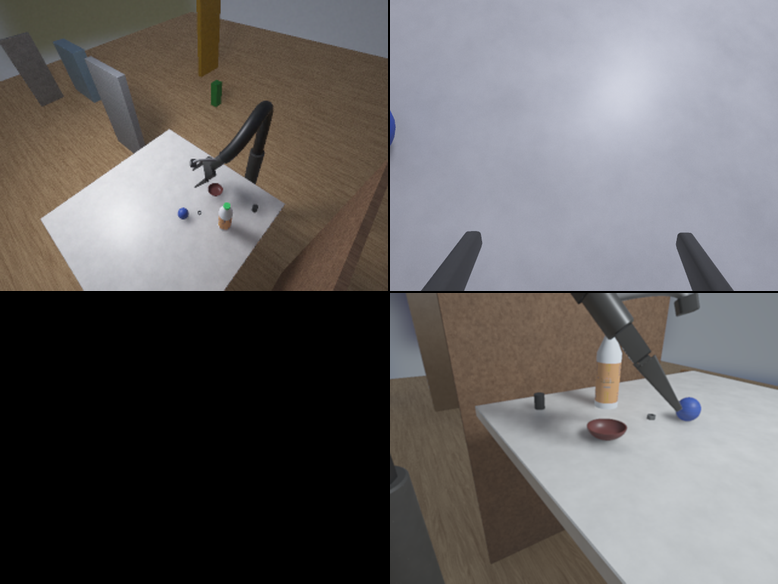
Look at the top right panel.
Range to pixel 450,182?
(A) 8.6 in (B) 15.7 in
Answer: (A)
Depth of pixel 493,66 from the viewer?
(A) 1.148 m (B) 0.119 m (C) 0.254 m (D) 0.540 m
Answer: (C)
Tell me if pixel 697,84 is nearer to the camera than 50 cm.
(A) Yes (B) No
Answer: (A)
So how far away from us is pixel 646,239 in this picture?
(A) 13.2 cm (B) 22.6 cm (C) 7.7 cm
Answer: (B)
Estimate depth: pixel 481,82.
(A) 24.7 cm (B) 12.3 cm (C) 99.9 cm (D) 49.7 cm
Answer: (A)
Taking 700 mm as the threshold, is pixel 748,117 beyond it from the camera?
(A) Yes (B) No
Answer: (B)
